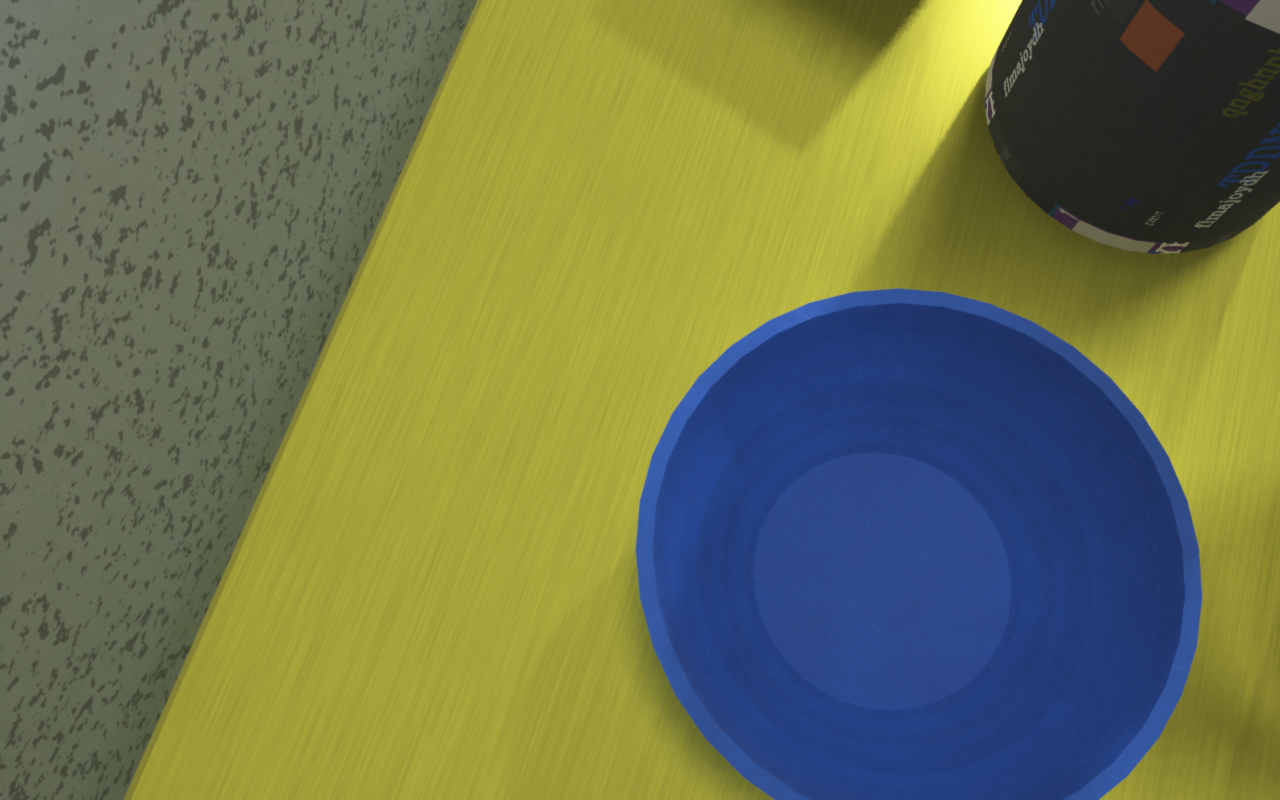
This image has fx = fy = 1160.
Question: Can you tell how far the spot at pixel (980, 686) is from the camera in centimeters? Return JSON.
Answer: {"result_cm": 23}

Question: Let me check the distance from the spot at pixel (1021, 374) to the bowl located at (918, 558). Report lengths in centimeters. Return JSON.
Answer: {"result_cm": 4}

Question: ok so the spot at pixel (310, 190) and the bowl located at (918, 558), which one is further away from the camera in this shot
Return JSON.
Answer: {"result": "spot at pixel (310, 190)"}

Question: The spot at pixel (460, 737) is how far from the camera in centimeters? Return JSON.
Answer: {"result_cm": 23}

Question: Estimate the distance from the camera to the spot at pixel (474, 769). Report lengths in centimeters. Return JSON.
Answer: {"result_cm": 23}

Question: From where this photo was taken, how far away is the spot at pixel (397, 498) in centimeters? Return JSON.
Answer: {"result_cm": 24}

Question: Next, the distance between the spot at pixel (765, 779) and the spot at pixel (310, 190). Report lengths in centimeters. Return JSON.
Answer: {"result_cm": 60}

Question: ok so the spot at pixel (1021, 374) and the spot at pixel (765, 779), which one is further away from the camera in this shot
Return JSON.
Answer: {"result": "spot at pixel (1021, 374)"}

